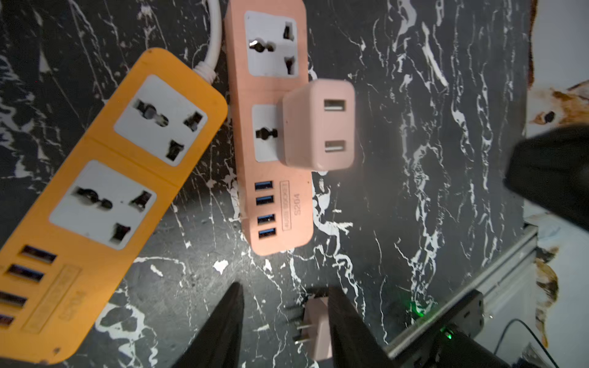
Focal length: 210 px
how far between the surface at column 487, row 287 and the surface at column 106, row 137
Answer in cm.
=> 52 cm
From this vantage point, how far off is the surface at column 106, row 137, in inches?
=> 4 in
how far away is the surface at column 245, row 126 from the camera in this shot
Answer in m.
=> 0.13 m
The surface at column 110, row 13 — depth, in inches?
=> 5 in
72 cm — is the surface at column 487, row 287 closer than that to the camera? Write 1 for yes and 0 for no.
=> 1
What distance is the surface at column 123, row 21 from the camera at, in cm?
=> 12 cm
